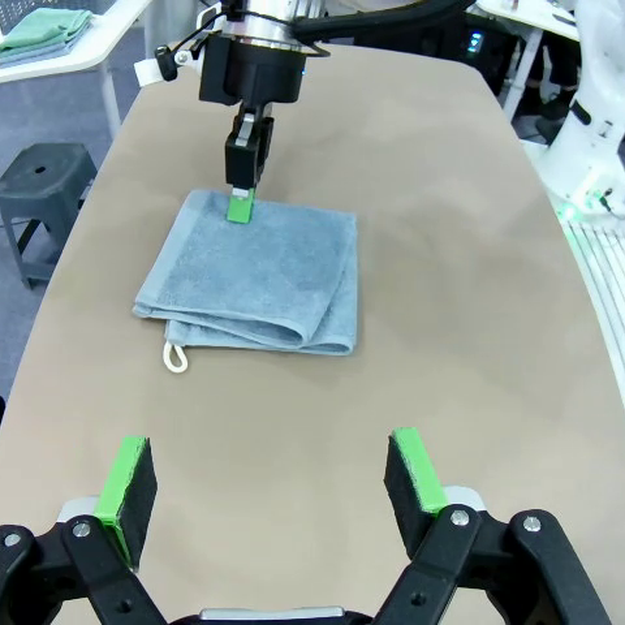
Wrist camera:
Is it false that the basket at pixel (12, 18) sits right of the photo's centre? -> Yes.
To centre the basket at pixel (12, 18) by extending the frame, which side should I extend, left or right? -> Left.
